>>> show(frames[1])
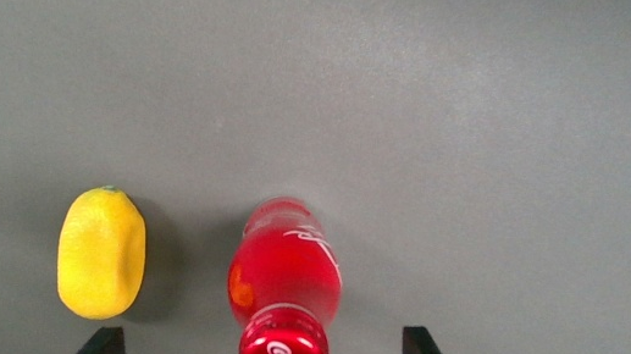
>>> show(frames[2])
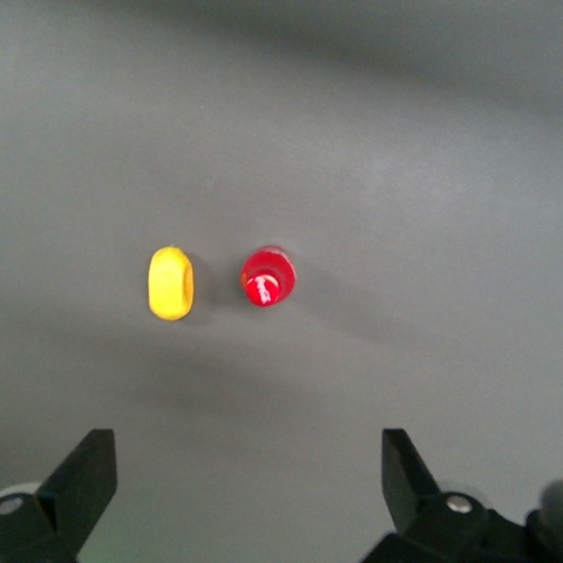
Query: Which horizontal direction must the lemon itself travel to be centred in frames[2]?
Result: right
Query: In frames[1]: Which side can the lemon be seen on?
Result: left
